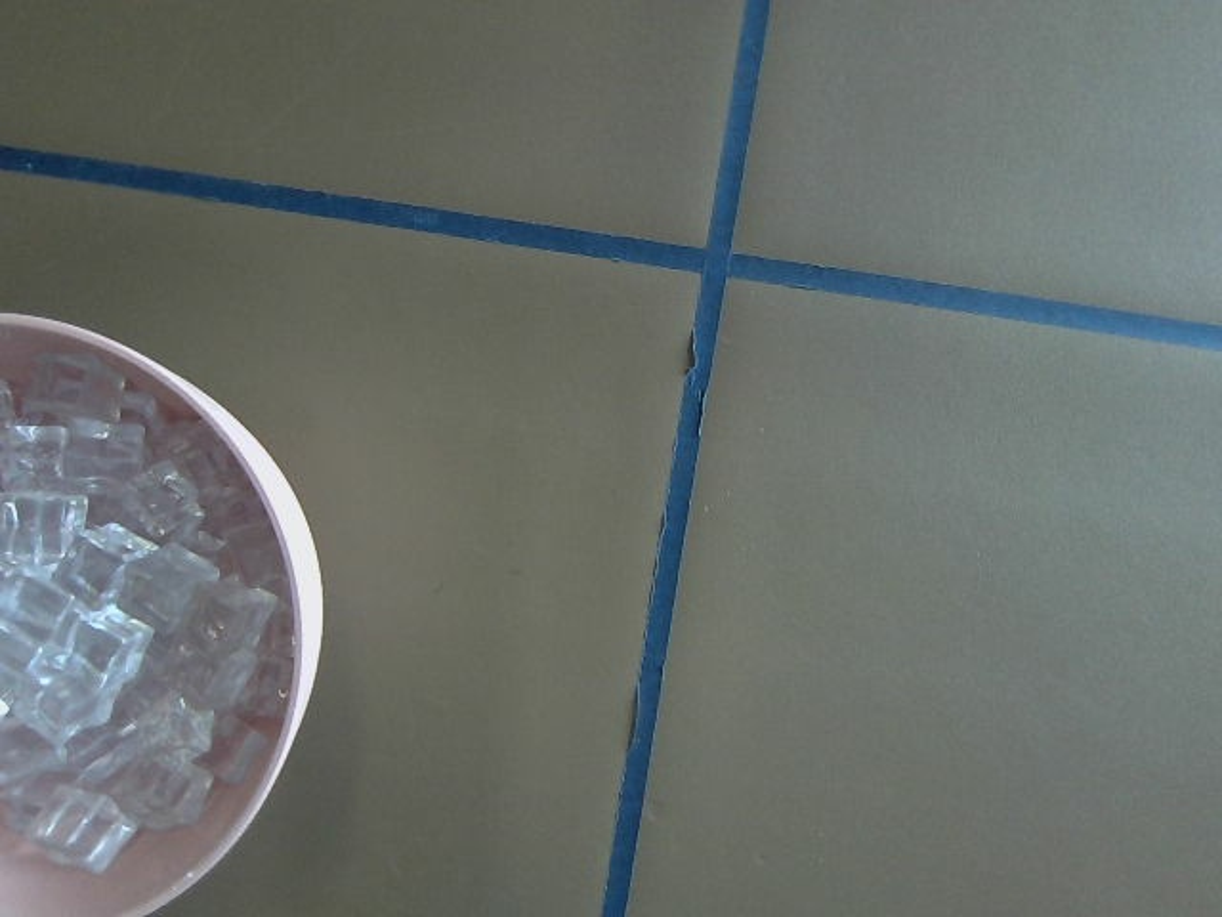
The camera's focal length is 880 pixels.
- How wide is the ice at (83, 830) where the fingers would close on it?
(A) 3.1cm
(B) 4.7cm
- (A) 3.1cm
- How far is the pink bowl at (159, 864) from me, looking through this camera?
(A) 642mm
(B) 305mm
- (B) 305mm
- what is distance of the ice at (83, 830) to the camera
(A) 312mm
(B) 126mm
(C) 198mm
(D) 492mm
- (A) 312mm
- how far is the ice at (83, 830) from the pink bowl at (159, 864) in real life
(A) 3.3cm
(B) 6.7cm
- (A) 3.3cm
